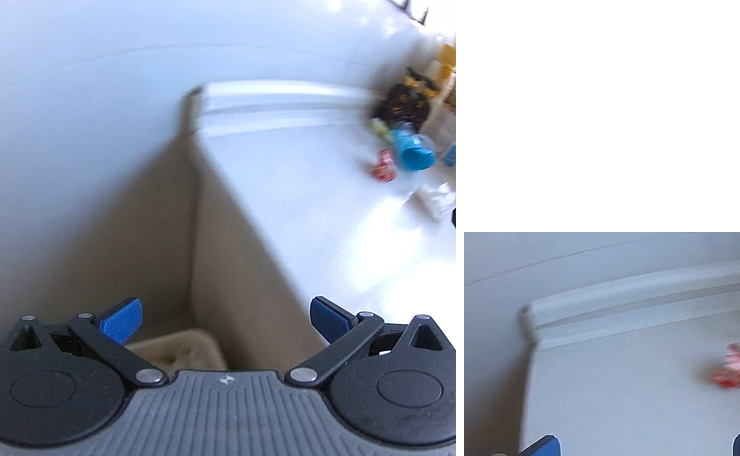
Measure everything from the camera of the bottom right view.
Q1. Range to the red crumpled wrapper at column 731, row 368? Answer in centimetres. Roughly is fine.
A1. ~27 cm

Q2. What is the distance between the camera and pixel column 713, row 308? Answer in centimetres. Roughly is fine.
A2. ~37 cm

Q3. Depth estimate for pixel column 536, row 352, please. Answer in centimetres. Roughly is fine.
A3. ~40 cm

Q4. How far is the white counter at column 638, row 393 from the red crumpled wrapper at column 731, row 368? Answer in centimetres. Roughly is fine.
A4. ~10 cm

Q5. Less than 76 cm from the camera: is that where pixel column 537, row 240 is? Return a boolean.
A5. true

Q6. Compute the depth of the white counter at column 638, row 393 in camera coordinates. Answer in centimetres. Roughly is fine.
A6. ~30 cm

